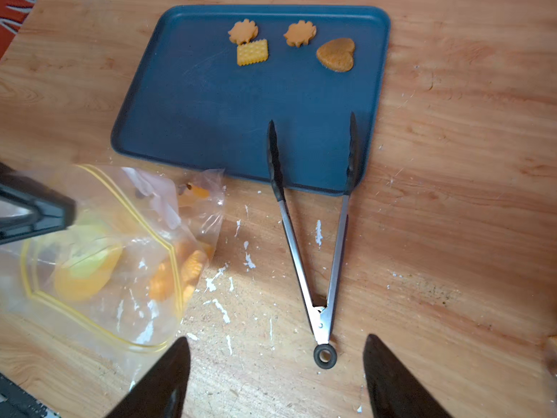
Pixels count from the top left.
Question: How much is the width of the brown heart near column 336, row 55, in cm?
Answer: Something like 5.0 cm.

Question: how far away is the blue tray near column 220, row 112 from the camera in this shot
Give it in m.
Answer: Looks like 0.359 m.

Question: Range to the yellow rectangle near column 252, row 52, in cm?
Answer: It's roughly 36.4 cm from the lens.

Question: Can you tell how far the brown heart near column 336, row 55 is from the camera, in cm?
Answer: It's about 32.9 cm away.

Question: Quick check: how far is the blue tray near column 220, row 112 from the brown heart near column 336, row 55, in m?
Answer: Roughly 0.179 m.

